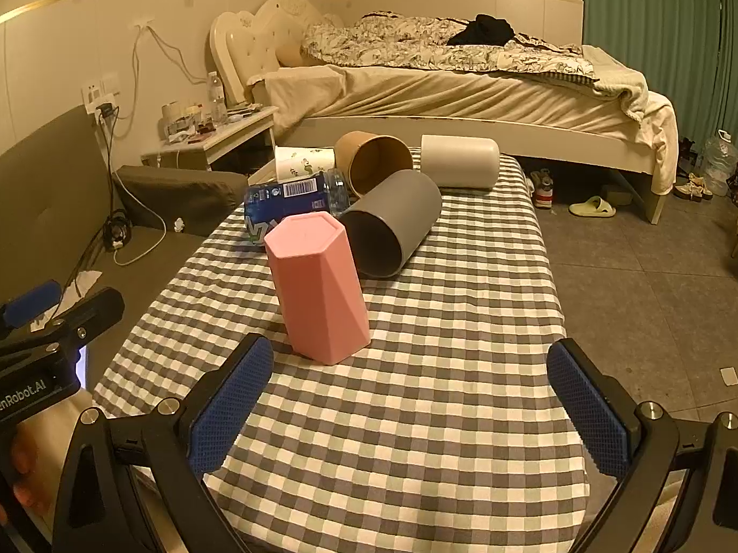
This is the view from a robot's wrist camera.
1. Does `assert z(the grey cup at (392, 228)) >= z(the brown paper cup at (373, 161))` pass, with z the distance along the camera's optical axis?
No
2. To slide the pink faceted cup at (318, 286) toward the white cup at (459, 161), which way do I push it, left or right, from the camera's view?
Right
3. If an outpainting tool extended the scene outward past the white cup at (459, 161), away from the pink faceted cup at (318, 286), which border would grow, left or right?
Right
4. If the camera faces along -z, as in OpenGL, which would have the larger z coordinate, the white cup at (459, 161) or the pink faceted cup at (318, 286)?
The pink faceted cup
